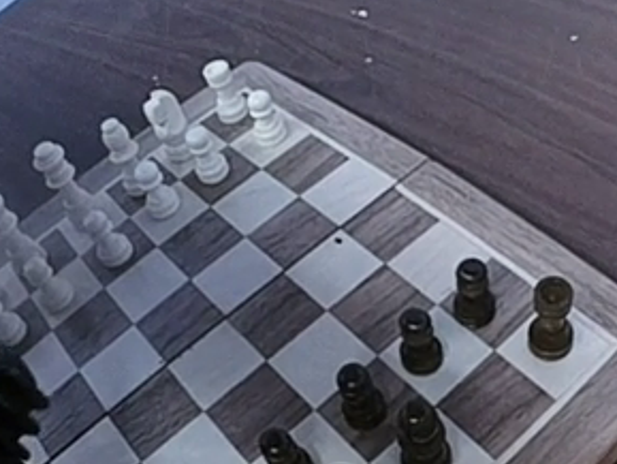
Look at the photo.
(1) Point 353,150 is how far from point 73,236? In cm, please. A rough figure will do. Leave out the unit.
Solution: 14
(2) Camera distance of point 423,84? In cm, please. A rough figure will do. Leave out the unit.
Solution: 40
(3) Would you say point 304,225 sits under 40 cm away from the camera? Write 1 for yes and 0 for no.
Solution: 1
